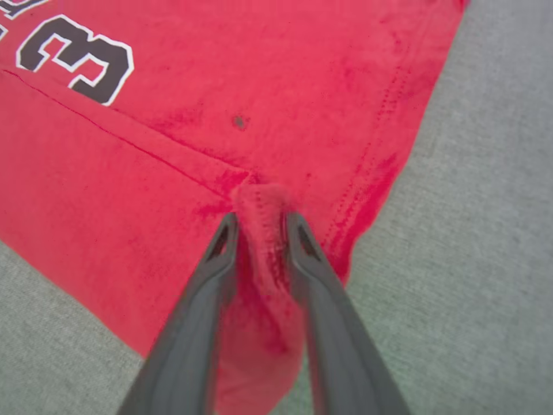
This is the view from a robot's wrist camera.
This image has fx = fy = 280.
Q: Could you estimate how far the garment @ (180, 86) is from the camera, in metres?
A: 0.144 metres
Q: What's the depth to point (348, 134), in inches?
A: 5.3 inches
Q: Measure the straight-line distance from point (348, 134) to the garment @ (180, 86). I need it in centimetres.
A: 9.0 centimetres
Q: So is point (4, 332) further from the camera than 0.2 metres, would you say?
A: Nope
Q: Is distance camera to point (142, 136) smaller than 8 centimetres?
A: Nope
